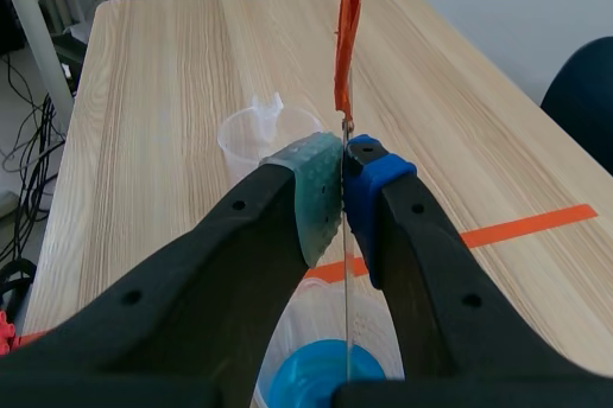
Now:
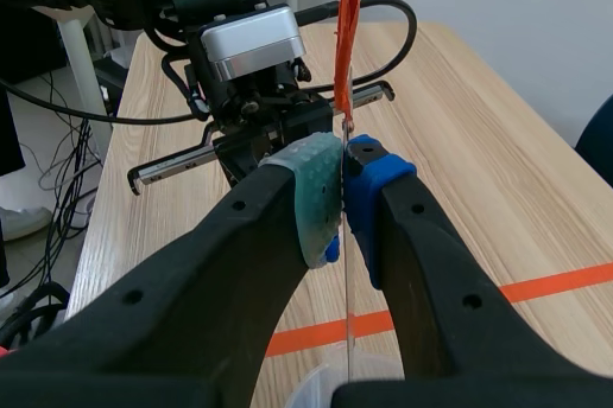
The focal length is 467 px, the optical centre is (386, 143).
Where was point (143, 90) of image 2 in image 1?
[104, 61]
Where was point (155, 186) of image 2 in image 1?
[122, 153]
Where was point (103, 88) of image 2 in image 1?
[65, 66]
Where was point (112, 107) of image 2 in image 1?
[75, 84]
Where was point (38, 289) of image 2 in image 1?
[9, 265]
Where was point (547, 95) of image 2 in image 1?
[514, 59]
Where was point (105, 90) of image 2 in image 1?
[66, 68]
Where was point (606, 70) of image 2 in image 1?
[571, 32]
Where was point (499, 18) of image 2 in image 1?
out of view
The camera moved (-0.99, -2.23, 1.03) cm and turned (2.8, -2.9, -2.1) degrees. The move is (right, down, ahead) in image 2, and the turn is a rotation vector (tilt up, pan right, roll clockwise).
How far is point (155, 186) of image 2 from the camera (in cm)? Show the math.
In image 1: (122, 153)
Lens distortion: small
With the camera's turn undone = (122, 153) rotated by (-2.8, 2.9, 2.1) degrees = (151, 166)
Shift in y = 166 − 186 = -20 px
Pixels from centre = 166 − 143 = 23 px
Depth = (focal length × move down − pixels from centre × move ahead) / shift = (467 × (-2.23) − 23 × 1.03) / (-20) = (-1041.41 − 23.69) / (-20) = -1065.1 / (-20) = 53.3 cm
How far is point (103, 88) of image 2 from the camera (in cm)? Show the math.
In image 1: (65, 66)
Lens distortion: small
With the camera's turn undone = (65, 66) rotated by (-2.8, 2.9, 2.1) degrees = (103, 81)
Shift in y = 81 − 88 = -7 px, too small to triangulate
Estimated depth ≈ 120.6 cm
